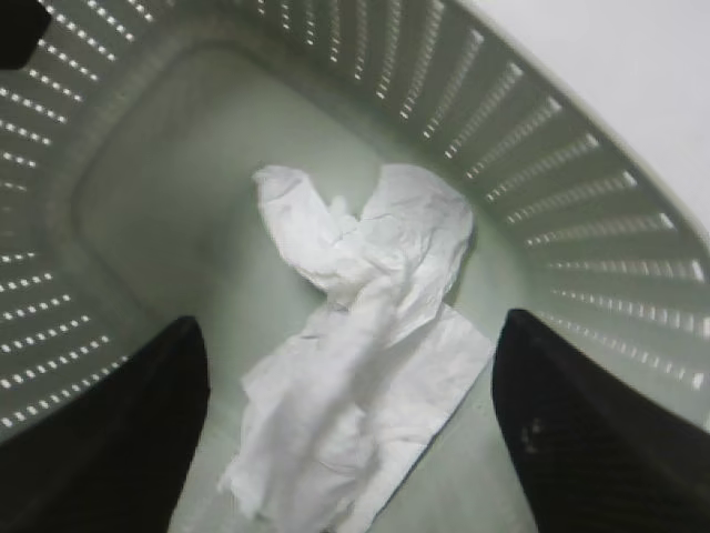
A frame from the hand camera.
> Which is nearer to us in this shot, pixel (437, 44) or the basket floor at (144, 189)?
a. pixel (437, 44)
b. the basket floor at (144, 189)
a
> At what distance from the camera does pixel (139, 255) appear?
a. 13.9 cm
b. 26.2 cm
b
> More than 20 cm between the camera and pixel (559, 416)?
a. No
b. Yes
a
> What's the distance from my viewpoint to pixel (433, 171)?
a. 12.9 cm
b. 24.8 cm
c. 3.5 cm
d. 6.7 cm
b
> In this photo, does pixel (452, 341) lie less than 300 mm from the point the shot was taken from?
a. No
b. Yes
b
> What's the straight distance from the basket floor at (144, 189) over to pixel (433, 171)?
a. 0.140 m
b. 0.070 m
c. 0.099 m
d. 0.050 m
a
